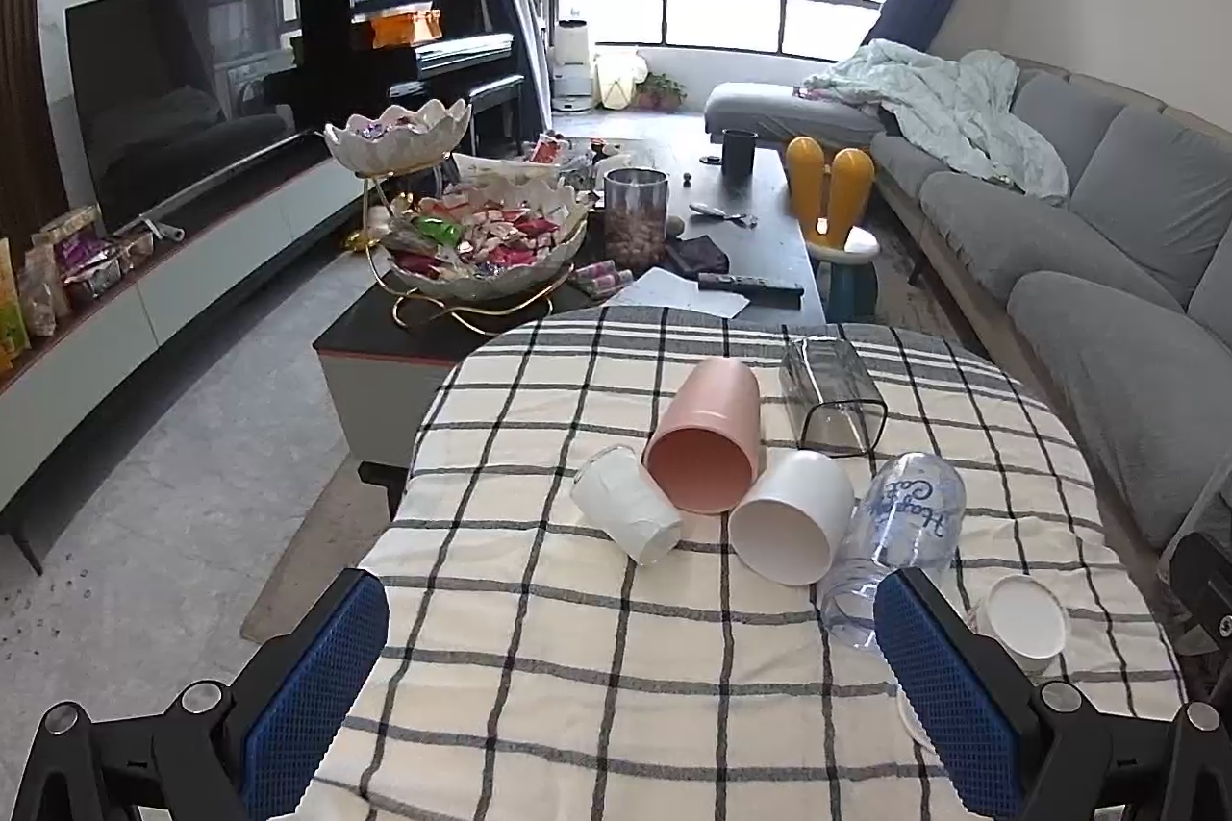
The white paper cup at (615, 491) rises 47 millimeters from the tabletop.
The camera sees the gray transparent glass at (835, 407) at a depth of 457 millimeters.
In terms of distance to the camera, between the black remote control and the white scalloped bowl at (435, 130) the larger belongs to the black remote control.
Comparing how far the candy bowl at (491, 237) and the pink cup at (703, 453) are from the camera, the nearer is the pink cup.
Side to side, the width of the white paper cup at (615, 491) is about 44 millimeters.
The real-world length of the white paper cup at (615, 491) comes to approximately 75 millimeters.
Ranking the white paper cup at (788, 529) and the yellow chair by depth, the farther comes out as the yellow chair.
